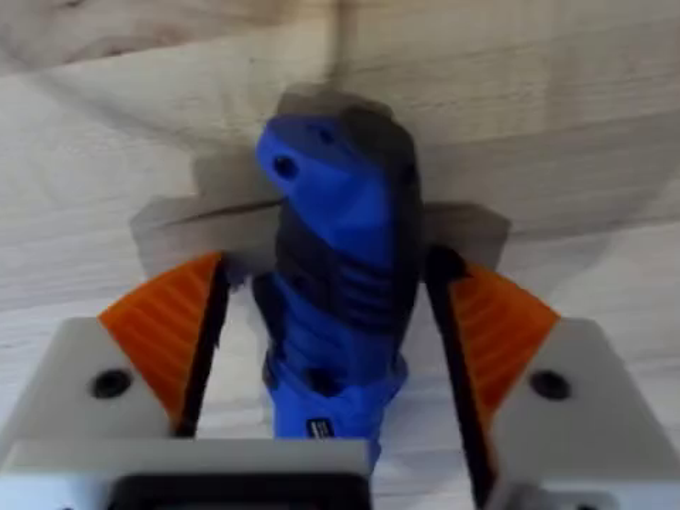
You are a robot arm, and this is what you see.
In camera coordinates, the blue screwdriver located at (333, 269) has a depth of 16.5 centimetres.
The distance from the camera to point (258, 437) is 28.0 centimetres.
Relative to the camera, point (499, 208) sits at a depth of 18.4 centimetres.
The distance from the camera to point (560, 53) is 14.9 centimetres.
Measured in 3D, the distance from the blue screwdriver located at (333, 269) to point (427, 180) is 4.5 centimetres.
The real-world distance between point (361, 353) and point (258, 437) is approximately 13.1 centimetres.
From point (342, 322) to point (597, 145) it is 9.9 centimetres.
